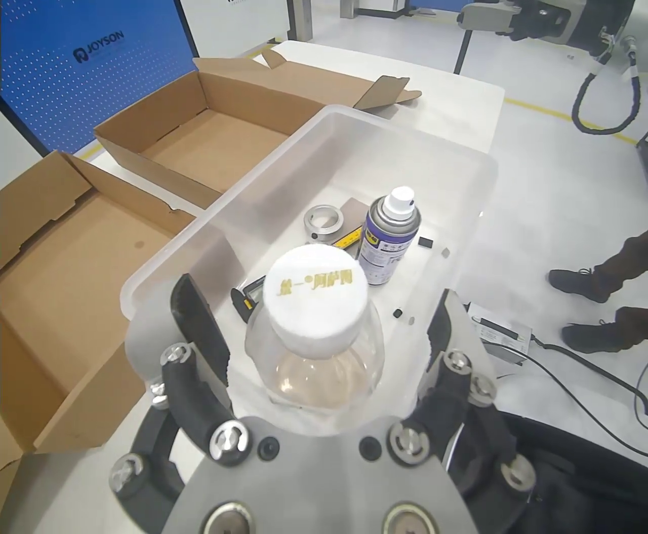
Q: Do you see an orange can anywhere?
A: No
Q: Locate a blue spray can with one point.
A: (387, 244)
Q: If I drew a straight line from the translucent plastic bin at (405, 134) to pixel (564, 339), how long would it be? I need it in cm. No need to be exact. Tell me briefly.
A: 115 centimeters or so.
